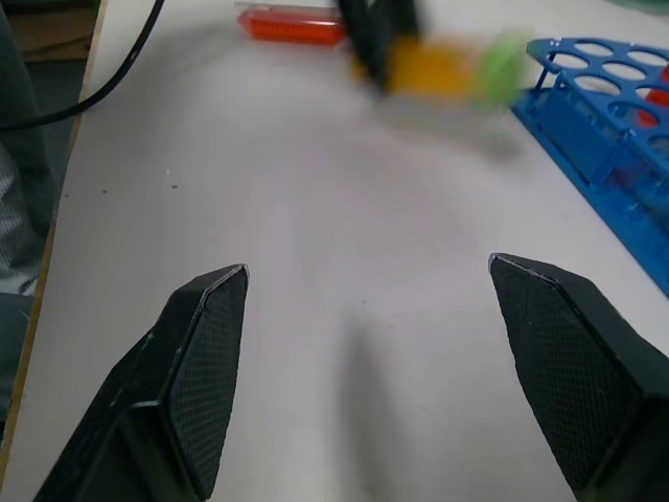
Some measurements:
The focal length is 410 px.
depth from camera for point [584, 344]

About 6.5 cm.

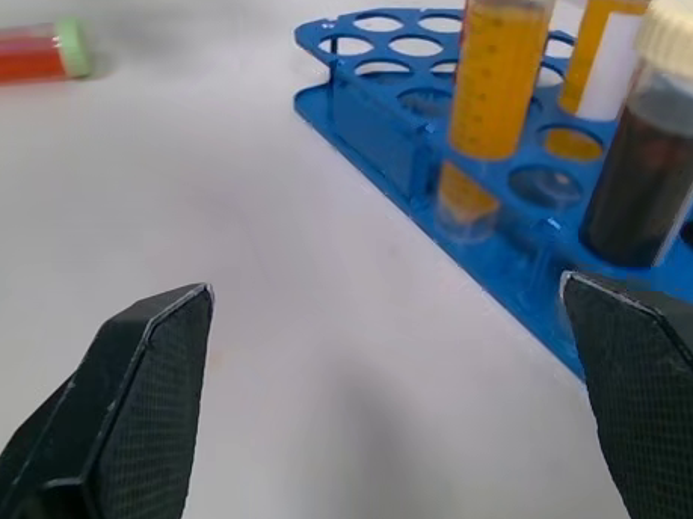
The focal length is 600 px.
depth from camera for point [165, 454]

About 7.4 cm.

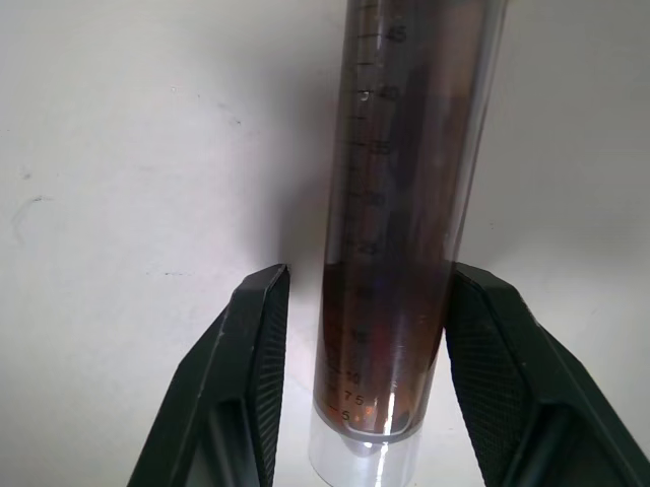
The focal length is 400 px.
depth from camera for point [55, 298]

About 11.2 cm.

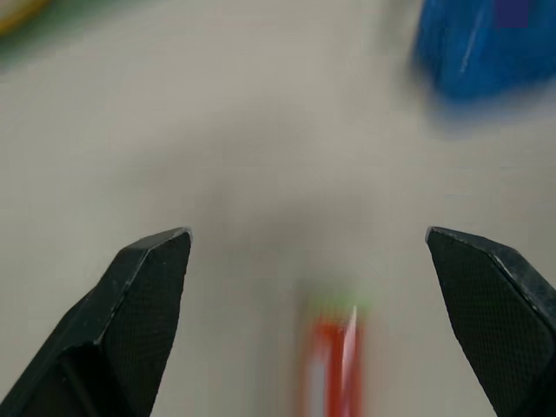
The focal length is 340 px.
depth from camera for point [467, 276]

About 8.1 cm.

